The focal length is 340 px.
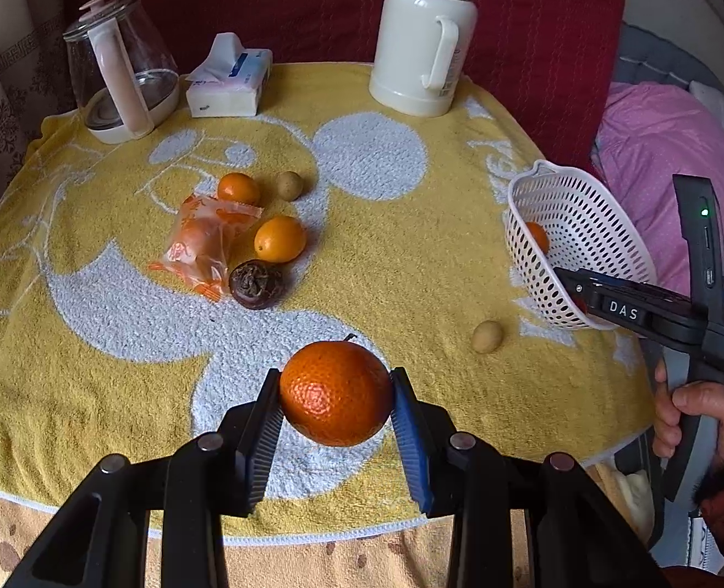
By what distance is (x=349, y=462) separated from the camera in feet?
0.712

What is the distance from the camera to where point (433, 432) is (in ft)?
0.286

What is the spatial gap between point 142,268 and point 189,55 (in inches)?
30.63

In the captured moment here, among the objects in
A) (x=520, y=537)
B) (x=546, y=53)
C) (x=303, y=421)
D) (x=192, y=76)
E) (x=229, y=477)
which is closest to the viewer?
(x=229, y=477)

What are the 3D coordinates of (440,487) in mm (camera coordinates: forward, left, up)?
(71, -20, -46)

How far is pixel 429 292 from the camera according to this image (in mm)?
293

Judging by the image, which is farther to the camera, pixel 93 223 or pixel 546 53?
pixel 546 53

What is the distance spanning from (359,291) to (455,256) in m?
0.104

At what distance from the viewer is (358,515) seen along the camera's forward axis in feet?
0.654

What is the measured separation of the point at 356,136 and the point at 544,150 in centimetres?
93.4

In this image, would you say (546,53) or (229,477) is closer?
(229,477)

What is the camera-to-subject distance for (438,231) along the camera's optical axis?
327 mm

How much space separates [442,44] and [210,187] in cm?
30.3

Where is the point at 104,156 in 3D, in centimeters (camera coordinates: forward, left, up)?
(32.1, 33.3, 18.2)

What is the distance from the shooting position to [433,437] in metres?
0.084

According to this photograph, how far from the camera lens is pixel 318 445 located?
22.2 cm

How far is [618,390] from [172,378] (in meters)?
0.427

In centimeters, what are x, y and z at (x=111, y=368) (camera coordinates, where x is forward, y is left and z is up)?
(21.8, 20.4, -6.3)

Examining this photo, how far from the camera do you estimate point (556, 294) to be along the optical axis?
24.2 centimetres

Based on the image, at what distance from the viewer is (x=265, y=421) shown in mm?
89

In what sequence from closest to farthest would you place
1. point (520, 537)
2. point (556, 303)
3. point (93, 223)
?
point (520, 537)
point (556, 303)
point (93, 223)

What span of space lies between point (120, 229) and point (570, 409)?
1.556 ft
